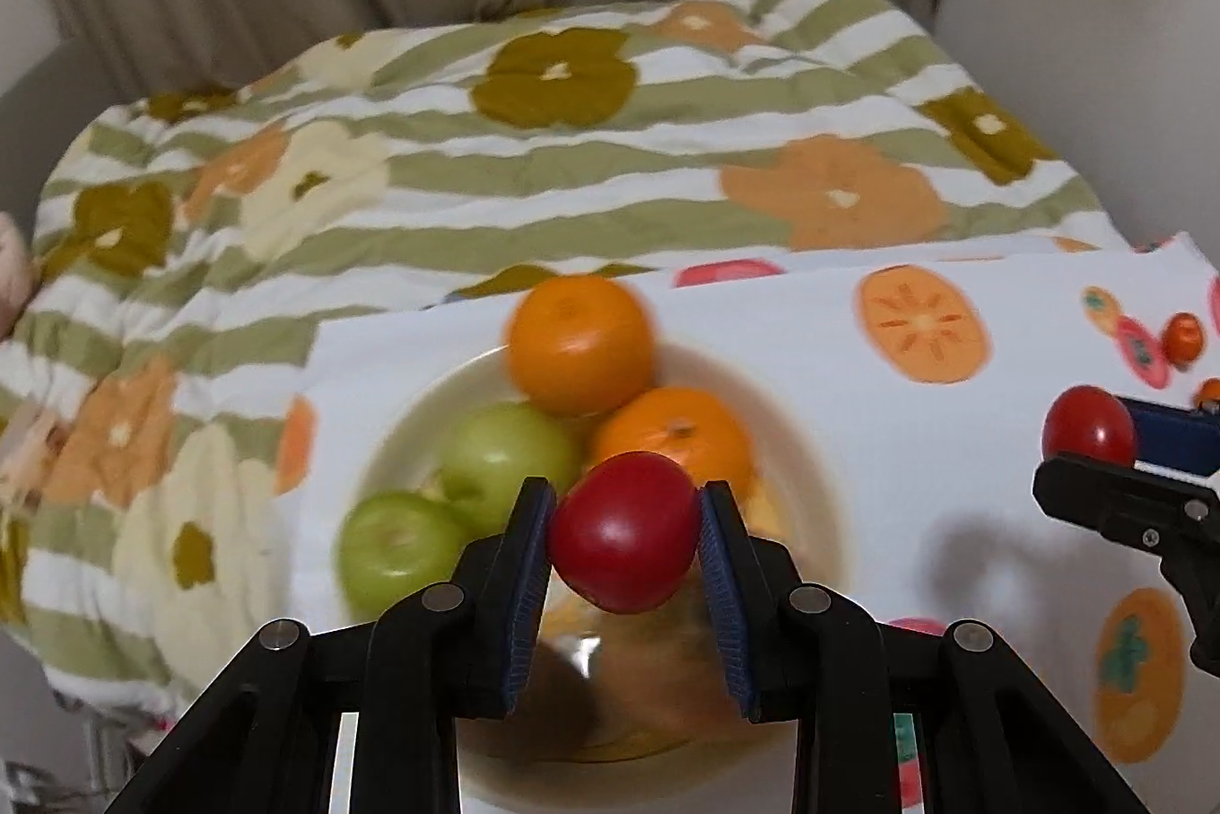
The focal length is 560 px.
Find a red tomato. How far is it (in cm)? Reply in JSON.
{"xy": [624, 530], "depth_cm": 10.3}
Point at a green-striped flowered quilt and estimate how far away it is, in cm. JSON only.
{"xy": [631, 165], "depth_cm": 65.3}
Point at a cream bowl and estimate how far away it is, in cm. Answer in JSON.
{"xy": [416, 425], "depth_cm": 22.3}
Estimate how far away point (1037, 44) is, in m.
0.761
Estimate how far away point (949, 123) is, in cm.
72.3
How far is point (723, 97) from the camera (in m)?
0.685
